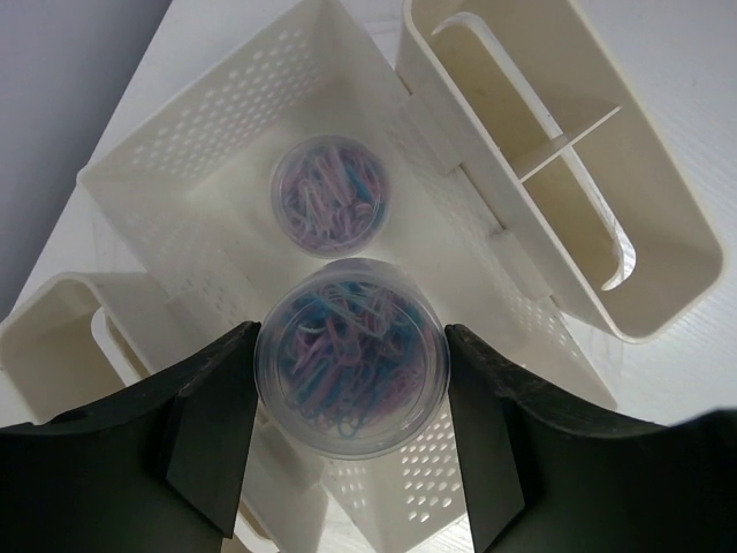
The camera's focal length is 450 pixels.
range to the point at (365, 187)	220 mm.
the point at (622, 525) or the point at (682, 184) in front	The point at (622, 525).
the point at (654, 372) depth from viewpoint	279 mm.
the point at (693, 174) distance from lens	264 mm.
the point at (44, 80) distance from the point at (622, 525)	298 mm.
